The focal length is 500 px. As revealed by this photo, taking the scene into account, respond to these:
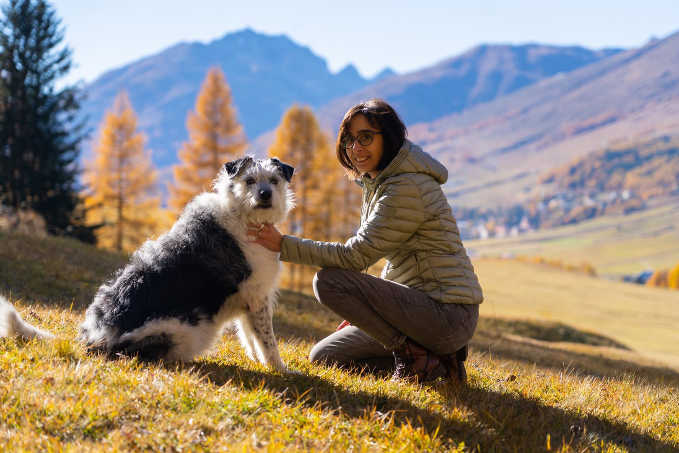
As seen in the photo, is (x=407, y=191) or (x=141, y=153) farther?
(x=141, y=153)

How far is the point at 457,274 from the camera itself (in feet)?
18.0

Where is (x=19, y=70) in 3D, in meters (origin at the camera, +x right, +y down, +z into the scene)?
(-18.06, -8.82, 28.39)

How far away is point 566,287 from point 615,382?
69639 mm

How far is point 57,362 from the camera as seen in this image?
4.50m

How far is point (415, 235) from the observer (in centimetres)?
548

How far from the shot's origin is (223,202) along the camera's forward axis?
5.64 meters

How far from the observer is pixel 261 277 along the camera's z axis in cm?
539

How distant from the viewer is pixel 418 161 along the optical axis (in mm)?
5398

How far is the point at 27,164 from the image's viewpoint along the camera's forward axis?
2738 centimetres

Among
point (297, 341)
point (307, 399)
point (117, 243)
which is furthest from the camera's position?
point (117, 243)

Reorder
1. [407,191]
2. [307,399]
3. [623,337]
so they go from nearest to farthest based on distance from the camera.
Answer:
1. [307,399]
2. [407,191]
3. [623,337]

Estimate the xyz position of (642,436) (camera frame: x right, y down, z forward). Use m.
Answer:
(2.90, 2.00, 4.81)

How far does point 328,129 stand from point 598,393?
126ft

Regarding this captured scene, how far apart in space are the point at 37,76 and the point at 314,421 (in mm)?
31946

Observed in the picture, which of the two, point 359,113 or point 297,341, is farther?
point 297,341

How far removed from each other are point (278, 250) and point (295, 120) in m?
30.9

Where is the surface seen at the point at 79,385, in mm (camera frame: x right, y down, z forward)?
(-2092, 1274, 4035)

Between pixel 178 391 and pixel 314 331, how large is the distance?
379 inches

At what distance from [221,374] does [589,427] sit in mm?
3582

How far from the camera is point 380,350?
6.20 metres

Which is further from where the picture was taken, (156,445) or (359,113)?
(359,113)

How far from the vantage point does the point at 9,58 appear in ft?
92.5
